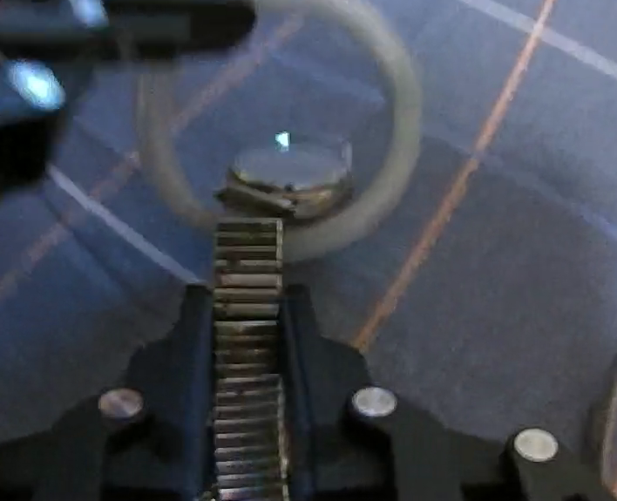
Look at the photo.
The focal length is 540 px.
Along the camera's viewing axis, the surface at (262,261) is 118 millimeters out.
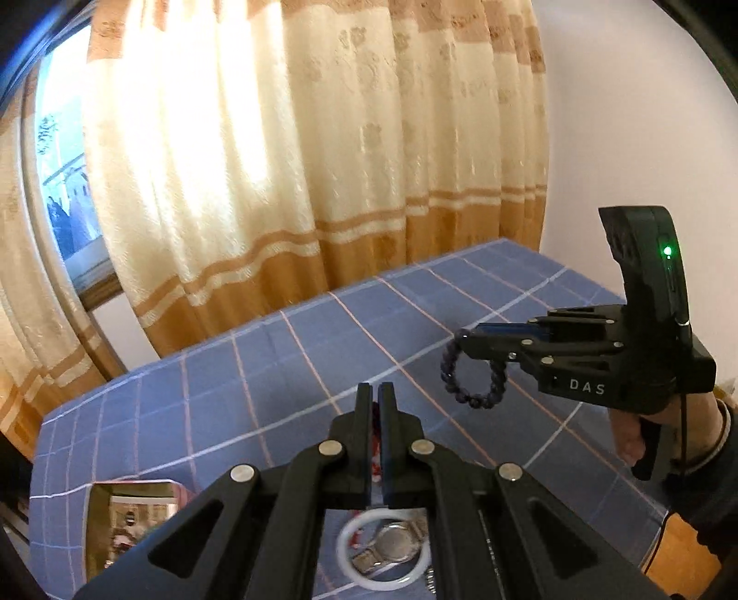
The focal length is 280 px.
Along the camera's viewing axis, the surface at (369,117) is 650 millimeters out.
